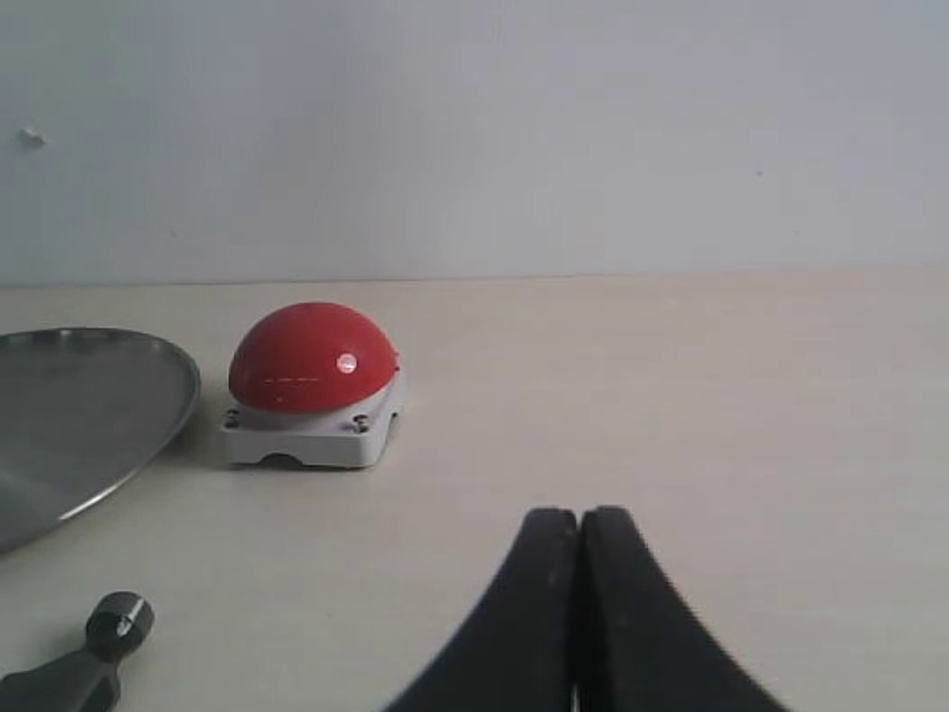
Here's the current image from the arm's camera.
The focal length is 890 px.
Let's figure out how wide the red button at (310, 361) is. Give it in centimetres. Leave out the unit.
9.5
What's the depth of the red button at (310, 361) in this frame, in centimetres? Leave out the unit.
47.4
